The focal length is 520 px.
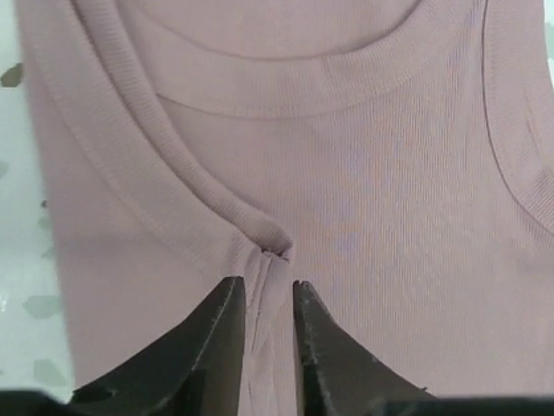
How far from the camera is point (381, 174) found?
0.25 meters

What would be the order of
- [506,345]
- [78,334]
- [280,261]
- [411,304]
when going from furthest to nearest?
[506,345] > [411,304] > [280,261] > [78,334]

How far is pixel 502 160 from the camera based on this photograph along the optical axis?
0.27 m

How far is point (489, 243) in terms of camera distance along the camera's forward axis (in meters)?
0.28

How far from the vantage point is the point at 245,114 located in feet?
0.72

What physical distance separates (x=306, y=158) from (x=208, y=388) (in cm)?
16.7

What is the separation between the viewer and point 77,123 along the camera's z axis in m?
0.20

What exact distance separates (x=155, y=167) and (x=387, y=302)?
0.443ft

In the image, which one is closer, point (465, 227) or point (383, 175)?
point (383, 175)

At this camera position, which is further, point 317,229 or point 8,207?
point 317,229

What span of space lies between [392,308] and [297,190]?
0.277ft

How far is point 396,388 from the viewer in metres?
0.07

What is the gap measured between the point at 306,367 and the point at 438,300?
206 mm

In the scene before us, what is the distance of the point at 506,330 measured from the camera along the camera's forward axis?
29.8cm

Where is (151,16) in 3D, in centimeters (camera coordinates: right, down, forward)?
(-4.8, -7.4, 20.0)

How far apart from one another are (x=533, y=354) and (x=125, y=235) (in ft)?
0.83

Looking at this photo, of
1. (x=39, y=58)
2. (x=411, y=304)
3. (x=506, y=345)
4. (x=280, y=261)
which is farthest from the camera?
(x=506, y=345)

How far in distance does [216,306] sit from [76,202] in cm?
10.9

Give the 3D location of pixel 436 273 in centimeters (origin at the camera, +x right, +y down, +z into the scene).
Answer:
(8.5, 3.5, 27.2)

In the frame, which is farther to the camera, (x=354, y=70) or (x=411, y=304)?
(x=411, y=304)

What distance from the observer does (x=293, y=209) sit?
23.6 centimetres

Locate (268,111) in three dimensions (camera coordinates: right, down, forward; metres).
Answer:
(-0.004, -0.041, 0.222)

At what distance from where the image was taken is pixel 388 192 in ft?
0.83
